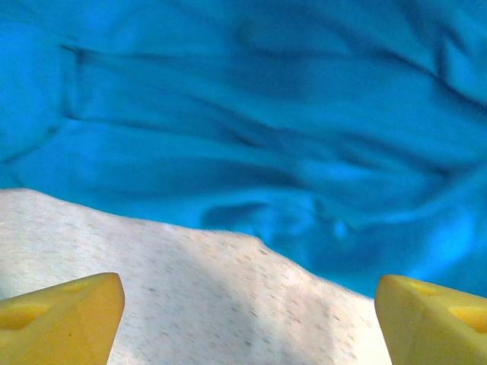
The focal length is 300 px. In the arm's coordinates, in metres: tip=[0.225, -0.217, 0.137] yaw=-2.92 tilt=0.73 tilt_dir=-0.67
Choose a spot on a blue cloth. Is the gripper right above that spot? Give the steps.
Blue cloth: pixel (316, 127)
Spot straight below the gripper: (333, 247)
Gap right in the picture ≈ -0.009 m
Gap up in the picture ≈ 0.079 m
Picture right, in the arm's axes = (cos(yaw), sin(yaw)) = (cos(-2.92), sin(-2.92)) = (-0.976, -0.220)
Picture up, in the arm's axes = (-sin(yaw), cos(yaw)) = (0.220, -0.976)
Move = gap right × picture right + gap up × picture up = -0.009 × (-0.976, -0.220) + 0.079 × (0.220, -0.976) = (0.026, -0.075) m
Goal = tip + move = (0.225, -0.217) + (0.026, -0.075) = (0.251, -0.292) m
Distance to move = √(0.026² + (-0.075)²) = 0.079 m
Lined up (within 0.02 m)? 0.079 ≥ 0.02, so no
